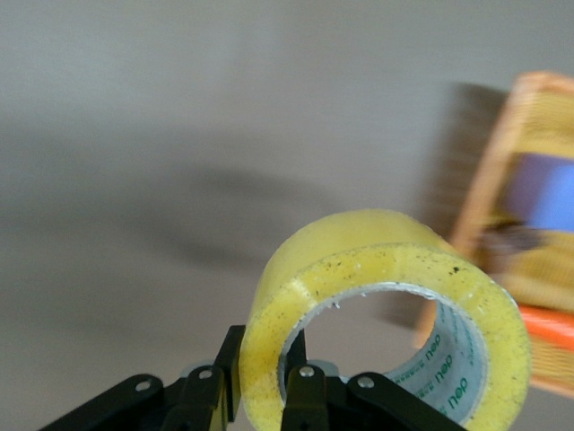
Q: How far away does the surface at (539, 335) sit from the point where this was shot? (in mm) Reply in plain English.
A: The surface at (539, 335) has a depth from the camera of 394mm.
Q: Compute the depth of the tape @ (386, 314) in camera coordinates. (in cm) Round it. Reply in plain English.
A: The tape @ (386, 314) has a depth from the camera of 42cm.
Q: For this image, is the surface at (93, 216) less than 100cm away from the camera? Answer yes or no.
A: yes
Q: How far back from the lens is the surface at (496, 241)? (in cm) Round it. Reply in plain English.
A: In this image, the depth of the surface at (496, 241) is roughly 37cm.
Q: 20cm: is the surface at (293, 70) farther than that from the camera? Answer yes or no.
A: yes
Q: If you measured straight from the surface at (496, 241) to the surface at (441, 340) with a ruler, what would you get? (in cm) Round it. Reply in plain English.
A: The estimated distance from the surface at (441, 340) to the surface at (496, 241) is 26cm.
